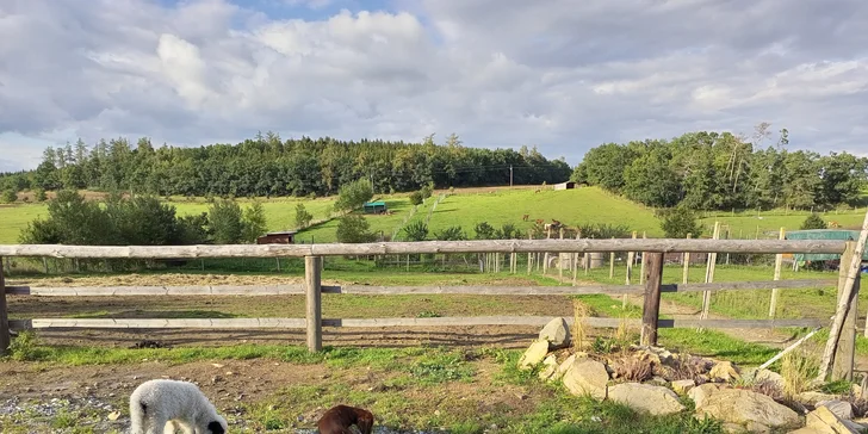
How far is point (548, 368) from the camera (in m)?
5.06
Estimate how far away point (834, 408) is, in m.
4.01
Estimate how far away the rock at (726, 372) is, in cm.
477.7
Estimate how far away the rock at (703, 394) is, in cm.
421.1
